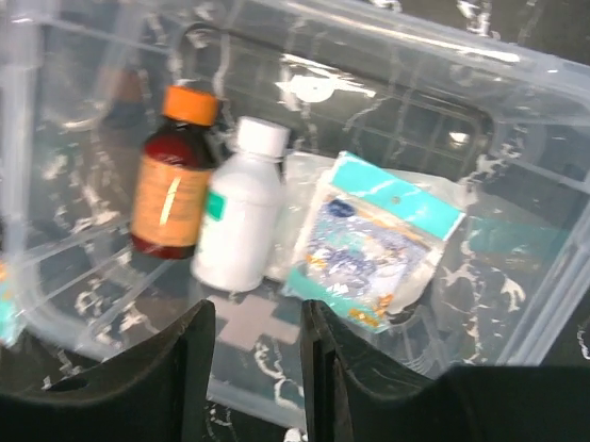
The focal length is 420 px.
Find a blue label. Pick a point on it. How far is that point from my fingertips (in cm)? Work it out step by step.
Where the fingertips would meet: at (256, 306), depth ≈ 14.9 cm
Blue label: at (358, 178), depth ≈ 23.8 cm
Forward = object depth − fingertip depth = 23.8 − 14.9 = 8.9 cm
Right of the fingertips ≈ 5.3 cm
Down from the fingertips ≈ -6.3 cm
Total distance = √(forward² + right² + down²) = √(8.9² + 5.3² + (-6.3)²) = 12.1 cm
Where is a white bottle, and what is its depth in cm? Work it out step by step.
Location: (244, 201)
Edges: (221, 288), (264, 121)
Size in pixels = √((264 − 221)² + (288 − 121)²) = 172 px
True size ≈ 10.0 cm
Distance = focal length × true size ÷ size in pixels = 420 × 10.0 ÷ 172 = 24.4 cm
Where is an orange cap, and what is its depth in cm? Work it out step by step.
Location: (187, 105)
Edges: (164, 99), (216, 112)
Size in pixels = √((216 − 164)² + (112 − 99)²) = 54 px
True size ≈ 3.0 cm
Distance = focal length × true size ÷ size in pixels = 420 × 3.0 ÷ 54 = 23.3 cm
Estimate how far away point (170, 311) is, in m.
0.322
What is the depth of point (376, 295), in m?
0.255
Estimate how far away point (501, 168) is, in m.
0.248
